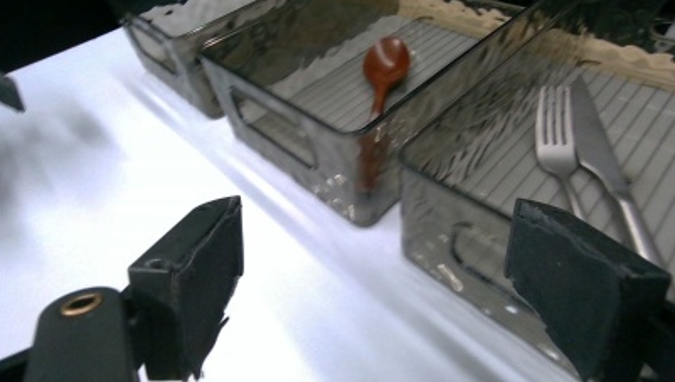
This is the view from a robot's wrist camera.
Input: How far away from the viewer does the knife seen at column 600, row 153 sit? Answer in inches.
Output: approximately 9.3 inches
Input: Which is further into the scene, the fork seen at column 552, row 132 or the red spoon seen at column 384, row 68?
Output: the red spoon
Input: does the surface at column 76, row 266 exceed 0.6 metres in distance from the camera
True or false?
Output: false
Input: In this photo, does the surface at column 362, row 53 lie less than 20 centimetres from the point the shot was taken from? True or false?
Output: false
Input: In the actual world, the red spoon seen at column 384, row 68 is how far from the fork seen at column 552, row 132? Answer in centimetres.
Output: approximately 14.0 centimetres
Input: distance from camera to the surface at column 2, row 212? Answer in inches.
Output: approximately 11.1 inches
